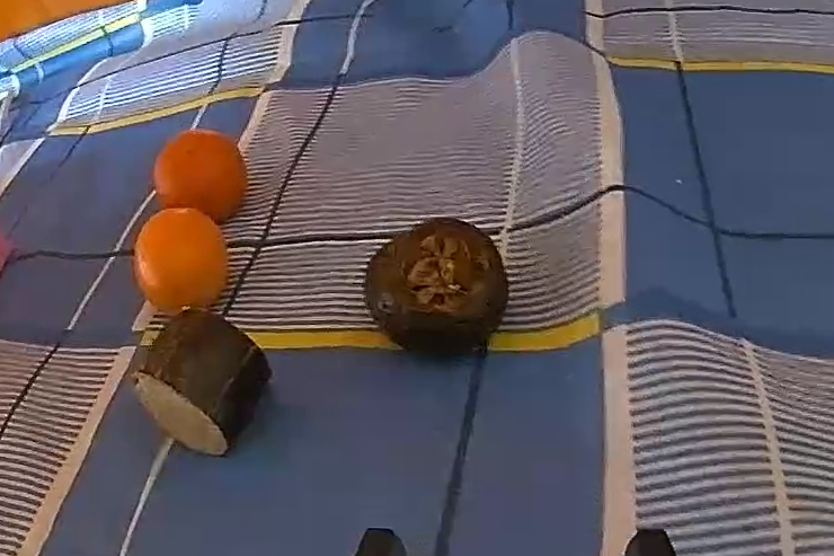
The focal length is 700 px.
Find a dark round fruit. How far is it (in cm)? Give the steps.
Position in the image: (437, 284)
Edges: (364, 285), (507, 285)
Apparent size = 507 − 364 = 143 px
Actual size ≈ 4.2 cm
Distance from the camera = focal length × actual size ÷ apparent size = 700 × 4.2 ÷ 143 = 20.6 cm
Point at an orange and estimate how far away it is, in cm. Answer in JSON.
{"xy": [180, 254], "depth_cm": 21.3}
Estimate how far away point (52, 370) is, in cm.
22.1
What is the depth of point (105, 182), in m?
0.30
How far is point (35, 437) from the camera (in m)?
0.20
